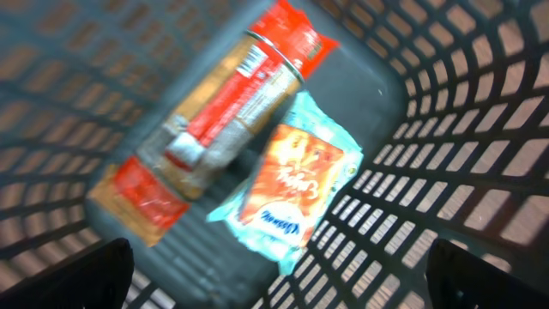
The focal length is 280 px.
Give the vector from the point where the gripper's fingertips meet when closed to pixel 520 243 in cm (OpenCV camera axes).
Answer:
(11.1, 0.6, 2.9)

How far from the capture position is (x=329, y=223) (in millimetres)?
294

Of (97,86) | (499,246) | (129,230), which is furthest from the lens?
(129,230)

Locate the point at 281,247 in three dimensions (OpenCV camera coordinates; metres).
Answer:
(0.005, 0.068, 0.206)

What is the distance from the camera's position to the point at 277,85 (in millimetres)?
299

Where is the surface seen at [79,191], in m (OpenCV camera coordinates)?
(-0.209, 0.039, 0.295)

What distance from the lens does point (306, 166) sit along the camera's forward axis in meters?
0.193

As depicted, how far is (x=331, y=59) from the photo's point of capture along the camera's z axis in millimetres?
332

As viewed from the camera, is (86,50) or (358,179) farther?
(358,179)

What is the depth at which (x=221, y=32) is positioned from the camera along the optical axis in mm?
312

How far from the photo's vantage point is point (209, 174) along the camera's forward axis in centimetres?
29.9

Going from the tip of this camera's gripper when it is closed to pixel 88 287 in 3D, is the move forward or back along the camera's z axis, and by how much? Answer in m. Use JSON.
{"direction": "back", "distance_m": 0.021}

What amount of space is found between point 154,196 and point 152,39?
6.01 inches

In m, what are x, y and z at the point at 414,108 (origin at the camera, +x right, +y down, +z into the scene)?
(0.155, -0.052, 0.307)

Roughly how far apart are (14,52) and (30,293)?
16.3cm

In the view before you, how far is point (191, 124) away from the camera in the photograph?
0.950 ft

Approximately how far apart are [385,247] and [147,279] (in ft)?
0.817

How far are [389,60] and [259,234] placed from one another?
24.7 centimetres

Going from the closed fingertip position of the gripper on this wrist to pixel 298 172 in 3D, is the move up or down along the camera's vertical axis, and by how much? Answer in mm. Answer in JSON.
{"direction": "up", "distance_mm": 22}

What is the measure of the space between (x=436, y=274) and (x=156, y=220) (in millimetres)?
272

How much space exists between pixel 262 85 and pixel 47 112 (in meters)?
0.185

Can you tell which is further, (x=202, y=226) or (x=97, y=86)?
(x=202, y=226)

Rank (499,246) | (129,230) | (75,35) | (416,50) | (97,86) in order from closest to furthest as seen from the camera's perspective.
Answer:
(499,246) < (75,35) < (97,86) < (416,50) < (129,230)

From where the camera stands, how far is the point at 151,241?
0.297 meters

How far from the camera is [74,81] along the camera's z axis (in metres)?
0.207

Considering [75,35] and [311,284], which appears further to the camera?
[311,284]

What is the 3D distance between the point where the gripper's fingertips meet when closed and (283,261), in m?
0.131
